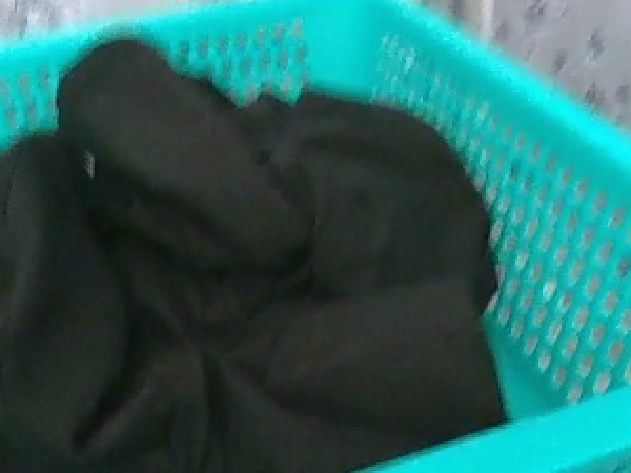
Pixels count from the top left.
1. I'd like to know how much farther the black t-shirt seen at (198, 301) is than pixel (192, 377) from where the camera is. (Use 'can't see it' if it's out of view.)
Around 4.6 cm.
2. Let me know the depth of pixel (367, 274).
Around 28.3 cm.
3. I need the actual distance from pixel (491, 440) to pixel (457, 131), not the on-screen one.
Around 21.0 cm.
